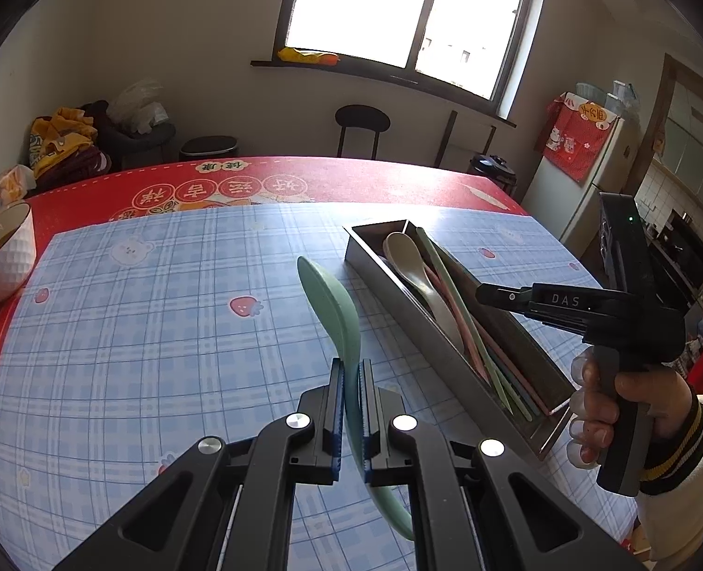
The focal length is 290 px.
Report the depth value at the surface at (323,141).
The surface at (323,141) sits about 120.7 centimetres away.

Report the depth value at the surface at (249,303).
The surface at (249,303) sits about 25.1 centimetres away.

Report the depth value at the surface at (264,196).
The surface at (264,196) sits about 40.0 centimetres away.

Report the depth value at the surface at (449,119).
The surface at (449,119) sits about 130.9 centimetres away.

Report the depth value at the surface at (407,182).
The surface at (407,182) sits about 54.8 centimetres away.

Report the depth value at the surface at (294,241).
The surface at (294,241) sits about 33.1 centimetres away.

